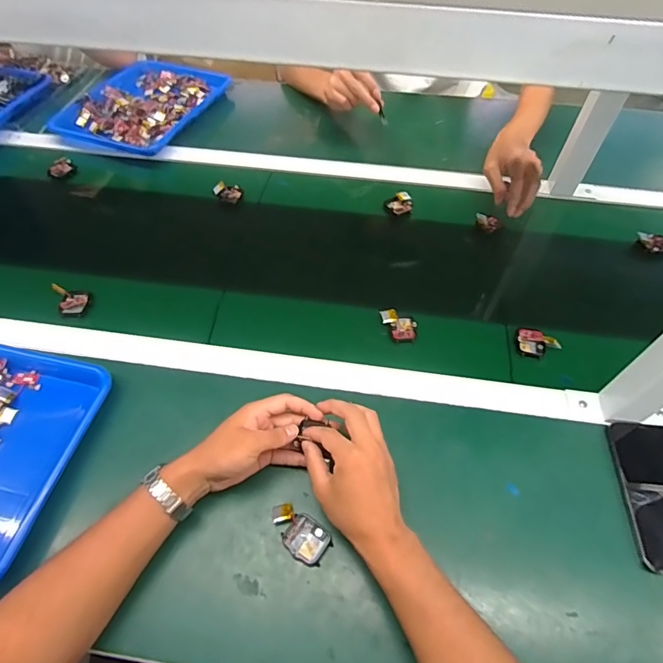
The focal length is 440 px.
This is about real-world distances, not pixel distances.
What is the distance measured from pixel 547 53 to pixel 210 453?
417mm

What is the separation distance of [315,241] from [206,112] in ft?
1.656

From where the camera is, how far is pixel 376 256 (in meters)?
1.292

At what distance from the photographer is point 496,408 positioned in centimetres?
54.1

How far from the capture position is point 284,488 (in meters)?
0.485

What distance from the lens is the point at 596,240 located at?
30.08 inches

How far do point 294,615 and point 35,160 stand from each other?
108.6 centimetres

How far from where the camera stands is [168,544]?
0.445 meters

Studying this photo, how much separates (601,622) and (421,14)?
525mm

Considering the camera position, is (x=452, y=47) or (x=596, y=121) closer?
(x=452, y=47)

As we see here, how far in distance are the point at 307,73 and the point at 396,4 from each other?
2.624 ft

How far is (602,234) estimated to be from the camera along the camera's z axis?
0.751 metres

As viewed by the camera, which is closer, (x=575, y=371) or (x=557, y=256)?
(x=575, y=371)

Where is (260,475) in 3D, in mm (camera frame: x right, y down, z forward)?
(-79, 161, 493)

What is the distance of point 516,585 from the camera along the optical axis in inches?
17.28

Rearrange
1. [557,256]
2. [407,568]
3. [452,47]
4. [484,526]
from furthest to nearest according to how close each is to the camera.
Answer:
1. [557,256]
2. [484,526]
3. [407,568]
4. [452,47]

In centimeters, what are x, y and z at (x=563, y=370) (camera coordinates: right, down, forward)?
(30.2, 5.1, 57.3)

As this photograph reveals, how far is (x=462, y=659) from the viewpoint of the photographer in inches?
13.81

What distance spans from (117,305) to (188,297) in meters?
0.103

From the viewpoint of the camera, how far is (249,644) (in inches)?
15.99

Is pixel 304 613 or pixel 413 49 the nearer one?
pixel 413 49

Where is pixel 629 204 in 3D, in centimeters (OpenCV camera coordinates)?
(50.2, -21.3, 74.2)

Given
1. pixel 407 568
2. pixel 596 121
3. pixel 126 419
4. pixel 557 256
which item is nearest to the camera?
pixel 407 568
